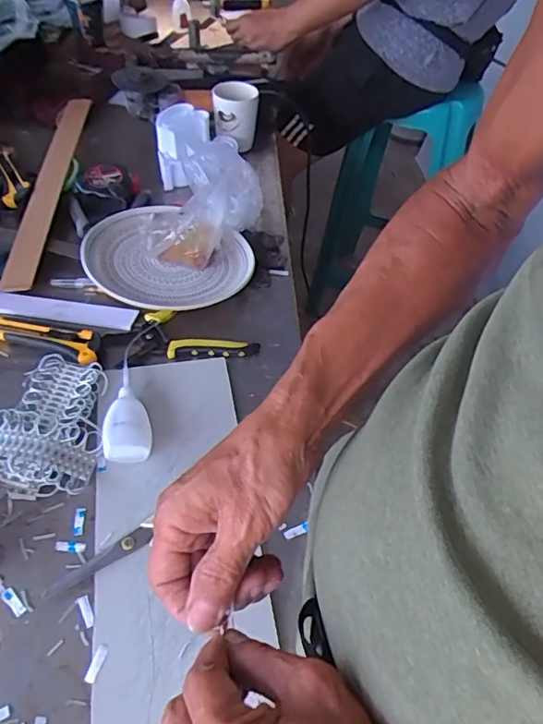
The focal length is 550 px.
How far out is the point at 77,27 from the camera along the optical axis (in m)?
1.096

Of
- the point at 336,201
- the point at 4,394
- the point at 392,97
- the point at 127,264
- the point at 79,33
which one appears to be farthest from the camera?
the point at 336,201

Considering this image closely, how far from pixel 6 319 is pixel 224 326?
24.7 cm

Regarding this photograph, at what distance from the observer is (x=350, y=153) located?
1.420 metres

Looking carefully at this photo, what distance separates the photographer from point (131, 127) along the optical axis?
3.117 ft

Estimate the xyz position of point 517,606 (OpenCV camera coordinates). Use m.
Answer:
(0.094, 0.093, 0.207)

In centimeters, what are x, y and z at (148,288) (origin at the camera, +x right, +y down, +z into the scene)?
(-14.7, -8.8, 65.2)

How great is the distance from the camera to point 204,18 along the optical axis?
1266 millimetres

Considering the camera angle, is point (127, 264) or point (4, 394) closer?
point (4, 394)

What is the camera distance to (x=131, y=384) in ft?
1.908

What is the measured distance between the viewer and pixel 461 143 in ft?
4.433

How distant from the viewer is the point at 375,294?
14.46 inches

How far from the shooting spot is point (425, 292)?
1.245ft

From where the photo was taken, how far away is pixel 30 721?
1.253 ft

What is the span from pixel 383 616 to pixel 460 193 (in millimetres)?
288

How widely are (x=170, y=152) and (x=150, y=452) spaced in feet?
1.641

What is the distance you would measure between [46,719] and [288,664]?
23.8cm

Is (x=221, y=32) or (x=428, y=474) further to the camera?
(x=221, y=32)

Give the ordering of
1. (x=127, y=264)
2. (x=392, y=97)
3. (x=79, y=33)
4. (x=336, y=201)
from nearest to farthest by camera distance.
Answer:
(x=127, y=264) < (x=79, y=33) < (x=392, y=97) < (x=336, y=201)

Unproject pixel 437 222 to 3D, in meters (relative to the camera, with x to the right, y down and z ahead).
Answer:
(0.117, -0.098, 0.384)

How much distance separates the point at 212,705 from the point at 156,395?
1.272ft

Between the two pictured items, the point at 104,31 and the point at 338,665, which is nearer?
the point at 338,665

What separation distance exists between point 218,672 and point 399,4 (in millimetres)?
1262
